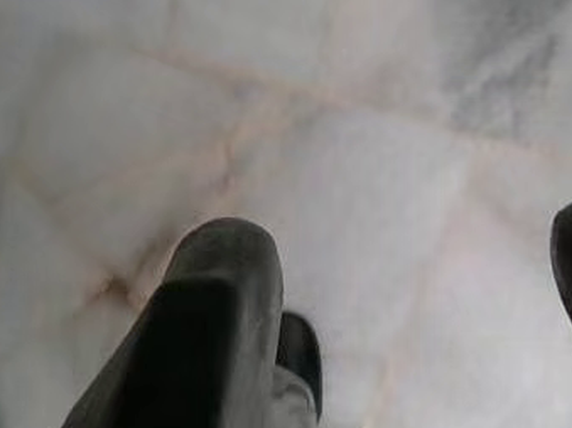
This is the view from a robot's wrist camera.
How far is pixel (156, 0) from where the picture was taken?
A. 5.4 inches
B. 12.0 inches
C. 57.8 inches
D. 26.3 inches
D. 26.3 inches
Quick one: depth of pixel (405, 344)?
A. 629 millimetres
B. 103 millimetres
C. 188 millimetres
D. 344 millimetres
A. 629 millimetres
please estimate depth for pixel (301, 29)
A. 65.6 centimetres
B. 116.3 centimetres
A. 65.6 centimetres
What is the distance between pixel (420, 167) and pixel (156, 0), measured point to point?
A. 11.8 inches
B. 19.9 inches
A. 11.8 inches
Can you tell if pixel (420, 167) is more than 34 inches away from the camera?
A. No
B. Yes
A. No
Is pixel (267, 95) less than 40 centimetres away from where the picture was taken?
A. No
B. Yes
A. No
